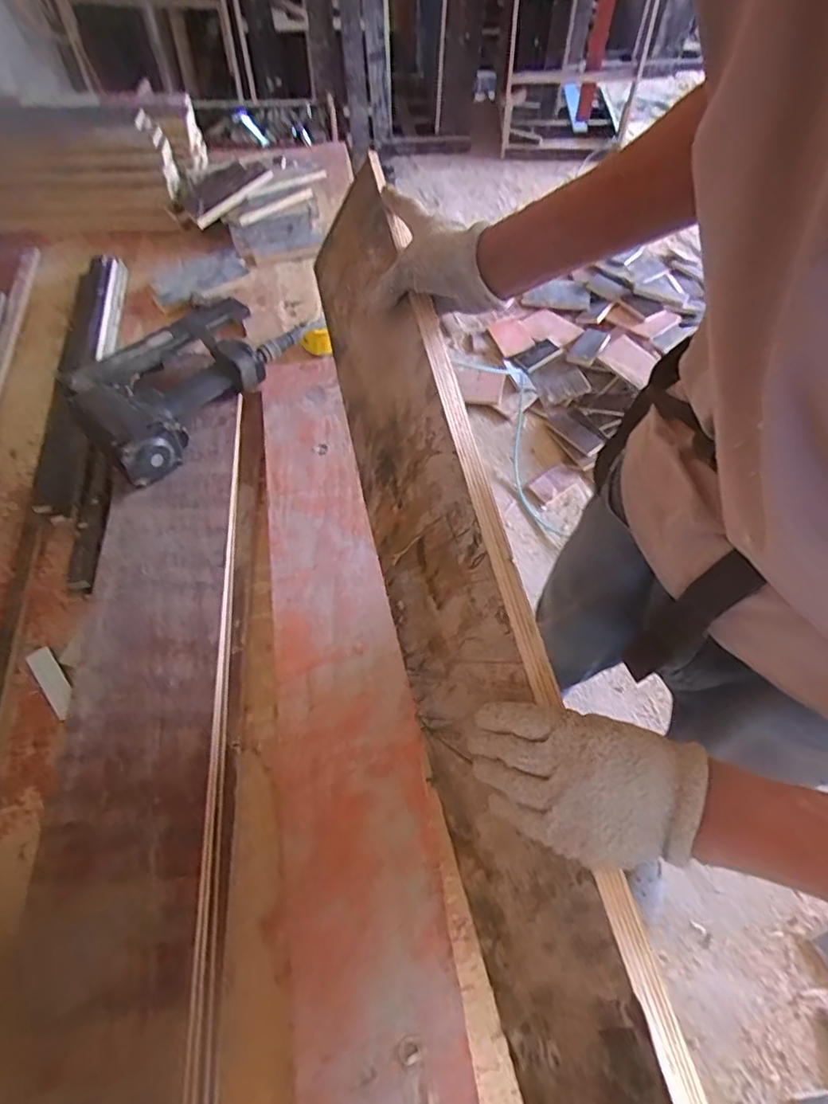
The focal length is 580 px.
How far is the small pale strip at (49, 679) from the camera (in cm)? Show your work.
Endpoints: (32, 651), (66, 717)
Real span ≈ 8.7 cm
Apparent span = √((66 − 32)² + (717 − 651)²) = 74 px
Distance from the camera = focal length × real span / apparent span = 580 × 8.7 / 74 = 68.2 cm
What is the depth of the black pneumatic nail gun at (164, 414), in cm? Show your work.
Endpoints: (127, 481), (312, 322)
Real span ≈ 34.5 cm
Apparent span = √((312 − 127)² + (481 − 322)²) = 244 px
Distance from the camera = focal length × real span / apparent span = 580 × 34.5 / 244 = 82.0 cm
